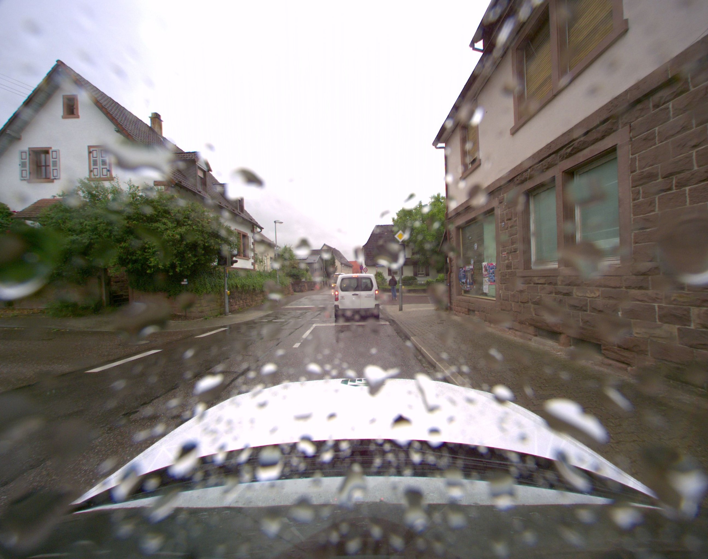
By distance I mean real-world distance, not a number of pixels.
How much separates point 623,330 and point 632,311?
12.2 inches

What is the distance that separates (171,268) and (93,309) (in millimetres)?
4168

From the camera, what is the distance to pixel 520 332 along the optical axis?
19.0 feet

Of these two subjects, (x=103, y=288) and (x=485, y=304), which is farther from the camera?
(x=103, y=288)

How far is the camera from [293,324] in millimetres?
9351

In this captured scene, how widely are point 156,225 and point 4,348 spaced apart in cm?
613

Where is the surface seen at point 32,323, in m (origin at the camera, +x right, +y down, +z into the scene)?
(-11.46, 1.56, 9.29)

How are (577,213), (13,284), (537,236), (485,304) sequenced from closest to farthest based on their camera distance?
(577,213)
(537,236)
(485,304)
(13,284)

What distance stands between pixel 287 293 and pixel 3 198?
54.9 ft

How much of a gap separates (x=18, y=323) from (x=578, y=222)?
16.1 metres

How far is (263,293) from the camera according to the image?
729 inches

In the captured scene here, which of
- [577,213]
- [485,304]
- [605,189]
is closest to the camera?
[605,189]

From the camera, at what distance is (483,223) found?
7.80 meters

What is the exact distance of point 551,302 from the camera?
4.79 m

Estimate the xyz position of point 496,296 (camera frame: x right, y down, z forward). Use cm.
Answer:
(348, 46, 672)

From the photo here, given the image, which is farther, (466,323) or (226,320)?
(226,320)

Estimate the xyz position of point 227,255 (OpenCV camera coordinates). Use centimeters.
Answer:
(-620, -102, 1252)

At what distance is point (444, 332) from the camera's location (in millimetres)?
6645

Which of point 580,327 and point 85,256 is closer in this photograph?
point 580,327

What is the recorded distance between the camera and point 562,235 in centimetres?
462

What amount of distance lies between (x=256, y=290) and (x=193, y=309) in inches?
240

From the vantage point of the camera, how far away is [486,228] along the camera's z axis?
7644mm

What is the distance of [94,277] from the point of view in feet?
35.9
